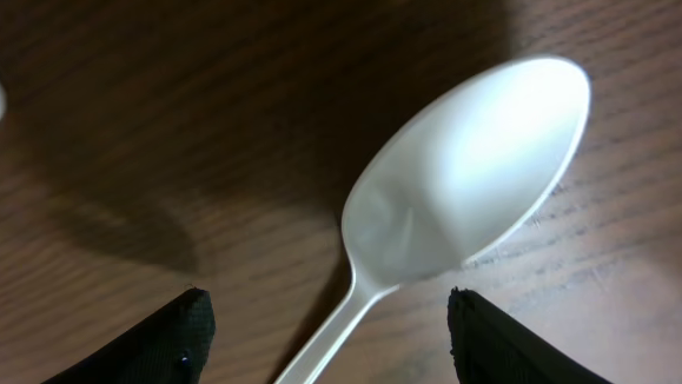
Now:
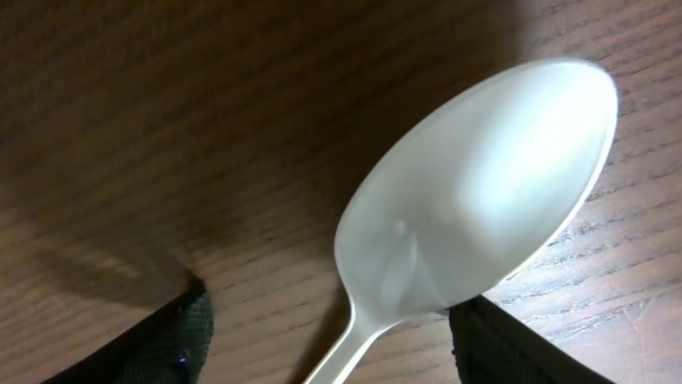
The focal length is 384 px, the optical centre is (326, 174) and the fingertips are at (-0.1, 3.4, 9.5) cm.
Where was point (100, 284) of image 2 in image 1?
[111, 242]
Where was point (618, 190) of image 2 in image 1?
[585, 153]
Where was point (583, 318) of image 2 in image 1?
[558, 279]
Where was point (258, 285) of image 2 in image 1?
[258, 245]
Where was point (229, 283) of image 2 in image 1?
[230, 243]
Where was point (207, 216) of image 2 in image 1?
[209, 176]
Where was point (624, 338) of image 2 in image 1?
[596, 299]
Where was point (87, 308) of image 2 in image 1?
[97, 267]
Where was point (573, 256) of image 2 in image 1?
[545, 217]
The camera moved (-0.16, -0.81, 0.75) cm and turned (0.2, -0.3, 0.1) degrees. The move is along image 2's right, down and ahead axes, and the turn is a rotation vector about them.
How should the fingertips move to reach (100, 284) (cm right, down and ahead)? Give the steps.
Match in image 1: (111, 242)
Lens distortion: small
Without the rotation = (111, 242) rotated by (-0.2, 0.3, -0.1) degrees = (114, 244)
Disparity in y = 244 - 284 = -40 px
Pixels from centre = 244 - 174 = 70 px
Depth = (focal length × move down - pixels from centre × move ahead) / disparity = (384 × (-0.81) - 70 × 0.75) / (-40) = (-311.04 - 52.5) / (-40) = -363.54 / (-40) = 9.1 cm
Right of the camera = (x - centre x) × depth / focal length = (100 - 326) × 9.1 / 384 = -5.4 cm
Down from the camera = (y - centre y) × depth / focal length = (284 - 174) × 9.1 / 384 = 2.6 cm
From the fingertips = (right, down, depth) - fingertips = (-5.4, 2.6, 9.1) - (-0.1, 3.4, 9.5) = (-5.3, -0.8, -0.4) cm
Would the fingertips close on that exact spot? no
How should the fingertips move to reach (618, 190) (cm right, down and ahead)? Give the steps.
Match in image 1: (585, 153)
Lens distortion: small
Without the rotation = (585, 153) rotated by (-0.2, 0.3, -0.1) degrees = (588, 154)
Disparity in y = 154 - 190 = -36 px
Pixels from centre = 154 - 174 = -20 px
Depth = (focal length × move down - pixels from centre × move ahead) / disparity = (384 × (-0.81) - (-20) × 0.75) / (-36) = (-311.04 - (-15)) / (-36) = -296.04 / (-36) = 8.2 cm
Right of the camera = (x - centre x) × depth / focal length = (618 - 326) × 8.2 / 384 = 6.2 cm
Down from the camera = (y - centre y) × depth / focal length = (190 - 174) × 8.2 / 384 = 0.3 cm
From the fingertips = (right, down, depth) - fingertips = (6.2, 0.3, 8.2) - (-0.1, 3.4, 9.5) = (6.3, -3.1, -1.3) cm
Would the fingertips close on that exact spot? no
